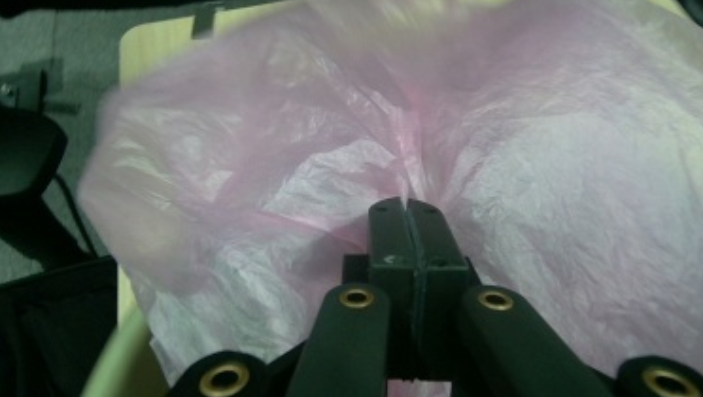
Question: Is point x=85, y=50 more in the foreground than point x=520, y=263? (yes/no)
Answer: no

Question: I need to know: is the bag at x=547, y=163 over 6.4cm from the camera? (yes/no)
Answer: yes

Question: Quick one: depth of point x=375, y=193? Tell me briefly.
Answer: Close to 13.6cm.

